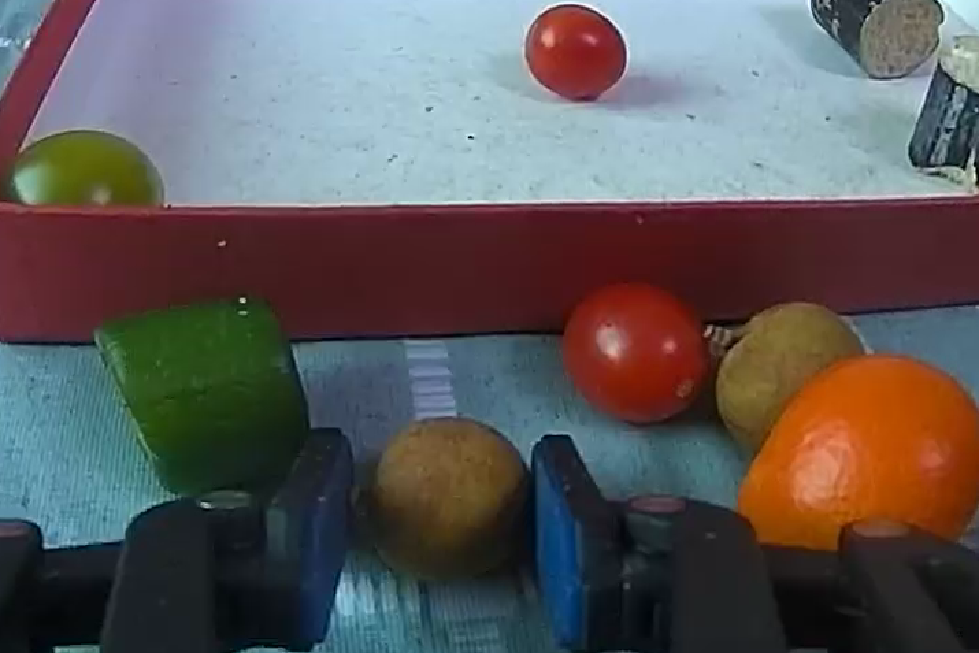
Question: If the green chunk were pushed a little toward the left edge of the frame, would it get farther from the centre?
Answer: Yes

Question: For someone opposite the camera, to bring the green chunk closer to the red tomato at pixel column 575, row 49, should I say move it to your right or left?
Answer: Left

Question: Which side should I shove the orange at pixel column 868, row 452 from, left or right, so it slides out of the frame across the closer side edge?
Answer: Left

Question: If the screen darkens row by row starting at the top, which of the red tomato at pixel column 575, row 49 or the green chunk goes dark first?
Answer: The red tomato

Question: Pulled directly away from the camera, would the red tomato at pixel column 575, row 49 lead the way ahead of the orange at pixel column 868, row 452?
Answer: Yes

